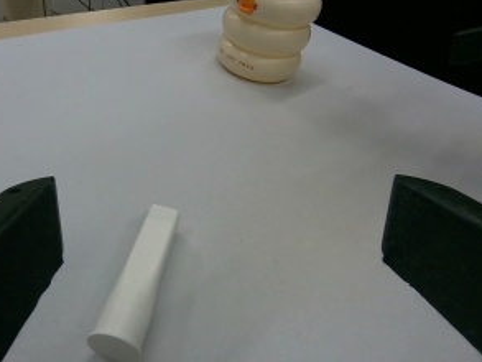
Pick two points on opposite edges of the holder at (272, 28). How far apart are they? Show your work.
Actual span ≈ 10.0 cm
Opposite edges: (223, 16), (310, 38)
Apparent span = √((310 - 223)² + (38 - 16)²) = 90 px
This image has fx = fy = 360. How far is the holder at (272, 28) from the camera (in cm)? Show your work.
Distance from the camera = focal length × actual span / apparent span = 360 × 10.0 / 90 = 40.0 cm
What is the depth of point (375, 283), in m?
0.237
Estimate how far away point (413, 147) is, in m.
0.368
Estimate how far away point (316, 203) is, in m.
0.286
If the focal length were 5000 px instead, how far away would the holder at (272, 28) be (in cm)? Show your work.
Distance from the camera = focal length × actual span / apparent span = 5000 × 10.0 / 90 = 555.6 cm
